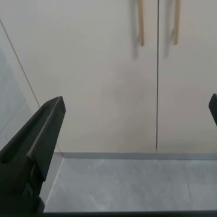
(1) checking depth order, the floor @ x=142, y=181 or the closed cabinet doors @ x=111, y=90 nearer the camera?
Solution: The closed cabinet doors is the nearer one.
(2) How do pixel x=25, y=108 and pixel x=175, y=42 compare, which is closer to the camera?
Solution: That would be pixel x=175, y=42.
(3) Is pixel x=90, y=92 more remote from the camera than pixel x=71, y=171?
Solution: No
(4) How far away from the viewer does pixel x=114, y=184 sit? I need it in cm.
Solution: Approximately 80.6 centimeters.
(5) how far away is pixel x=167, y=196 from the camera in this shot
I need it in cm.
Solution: Roughly 72.2 centimeters.
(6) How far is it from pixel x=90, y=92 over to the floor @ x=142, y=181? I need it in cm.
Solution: Looks like 44.3 centimeters.
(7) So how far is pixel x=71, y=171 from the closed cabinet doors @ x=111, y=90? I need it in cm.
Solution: I get 47.8 centimeters.
